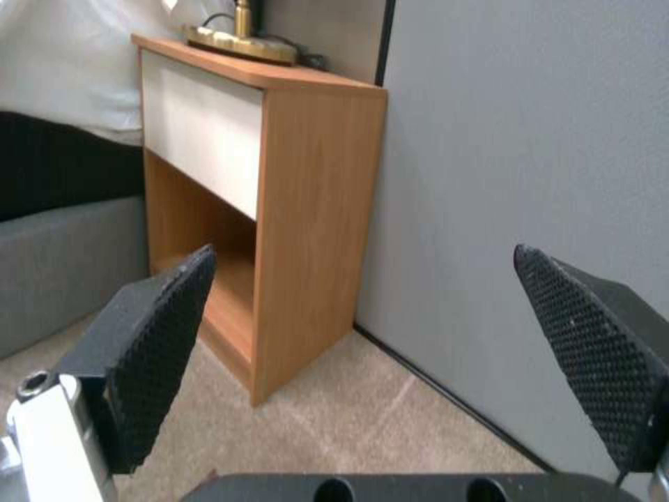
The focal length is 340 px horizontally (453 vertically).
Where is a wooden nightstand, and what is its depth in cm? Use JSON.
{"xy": [313, 175], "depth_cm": 56.9}
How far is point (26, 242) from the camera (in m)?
0.585
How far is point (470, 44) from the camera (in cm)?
54.6
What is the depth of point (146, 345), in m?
0.080
